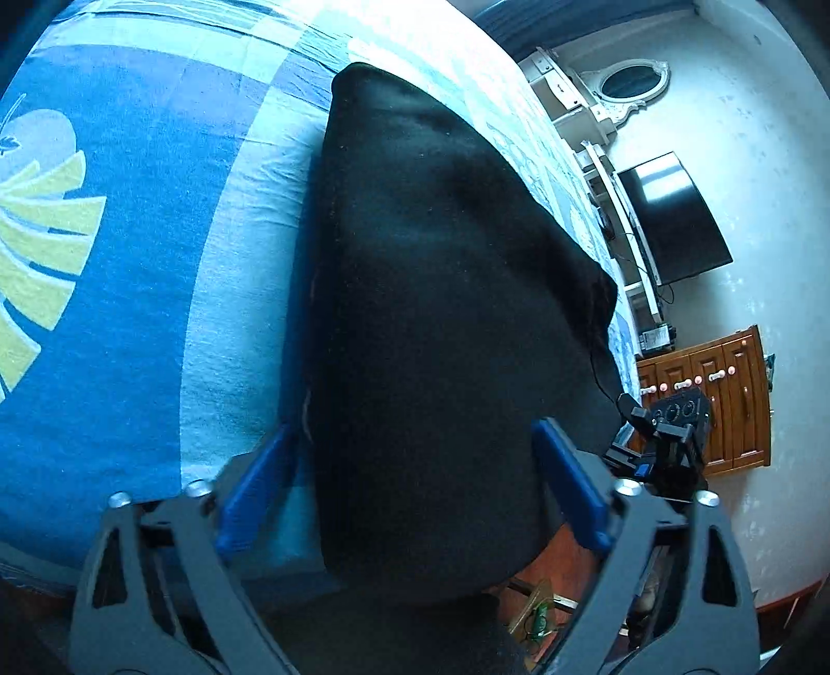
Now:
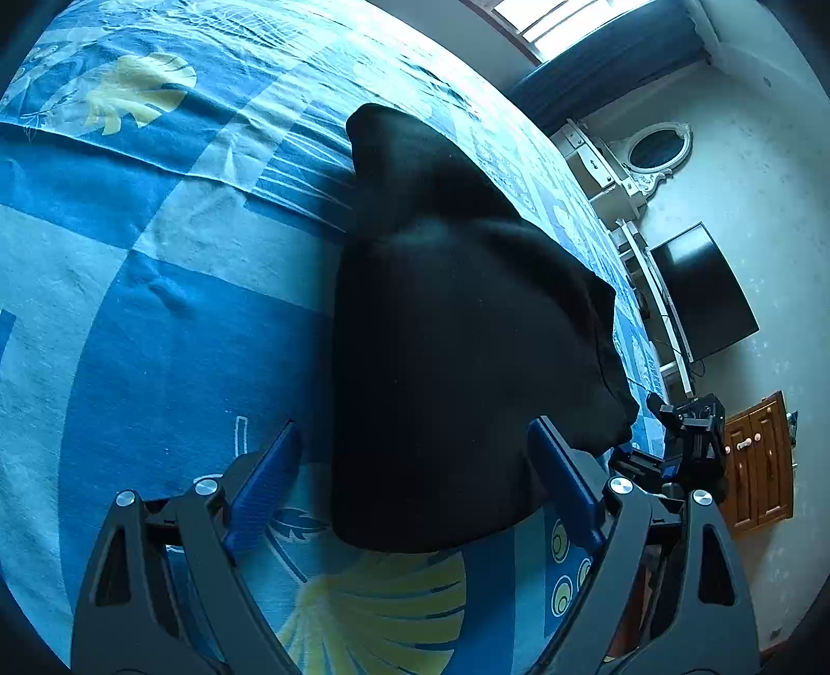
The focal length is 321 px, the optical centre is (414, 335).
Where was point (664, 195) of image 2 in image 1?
[636, 124]
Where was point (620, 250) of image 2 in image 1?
[585, 169]
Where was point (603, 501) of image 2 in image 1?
on the gripper
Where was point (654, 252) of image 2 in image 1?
[621, 176]
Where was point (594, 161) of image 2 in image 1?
[561, 85]
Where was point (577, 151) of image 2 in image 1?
[544, 76]
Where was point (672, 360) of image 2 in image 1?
[638, 279]
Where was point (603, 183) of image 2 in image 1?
[569, 105]
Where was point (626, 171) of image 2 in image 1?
[596, 99]
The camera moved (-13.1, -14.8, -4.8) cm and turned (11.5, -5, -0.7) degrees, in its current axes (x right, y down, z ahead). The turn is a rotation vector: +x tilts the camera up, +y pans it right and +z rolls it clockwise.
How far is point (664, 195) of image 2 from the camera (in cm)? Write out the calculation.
Match in image 1: (636, 124)
Lens distortion: too large to triangulate
Depth by eye ≈ 184.2 cm
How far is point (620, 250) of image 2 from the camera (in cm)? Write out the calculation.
Match in image 1: (585, 169)
Lens distortion: too large to triangulate
Depth by eye ≈ 187.9 cm
